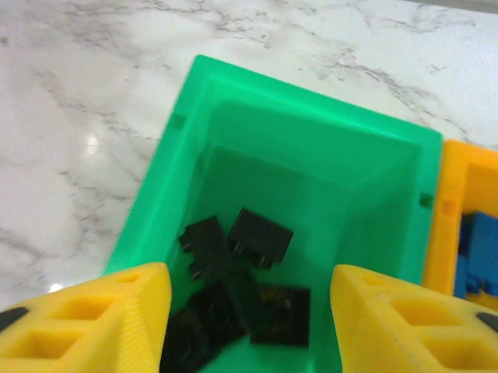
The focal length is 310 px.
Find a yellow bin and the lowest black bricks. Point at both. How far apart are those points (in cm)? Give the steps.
Yellow bin: at (455, 210), depth ≈ 12.8 cm
Lowest black bricks: at (257, 237), depth ≈ 16.5 cm
Gap across the image ≈ 8.5 cm
Depth gap = 16.5 - 12.8 = 3.7 cm
Total distance = √(gap across the image² + depth gap²) = √(8.5² + 3.7²) = 9.3 cm
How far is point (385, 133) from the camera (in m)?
0.136
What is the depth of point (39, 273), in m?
0.182
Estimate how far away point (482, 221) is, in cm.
17.6
